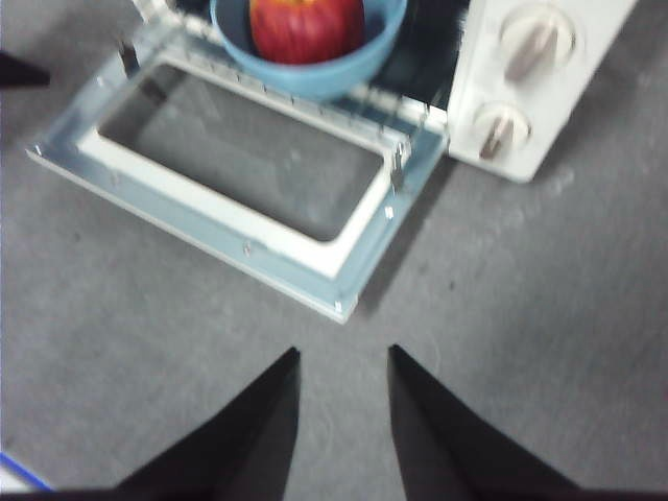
### Tell me the along-axis distance from the gripper's tips to the bowl at (349, 72). Reply in plain English.
Estimated 0.195 meters.

### Tell me the along-axis distance from the gripper's tips to the apple at (305, 27). Reply in plain English.
Estimated 0.198 meters.

### Need to know: does aligning with the apple at (305, 27) require a leftward move of the jaws?
yes

### How far do I shift left or right to line up with the bowl at (349, 72)? Reply in plain English.
Just about 0.003 meters to the right.

### Self-check: in my camera frame, up or down to aim at the bowl at (349, 72)? Reply in plain English.
The answer is up.

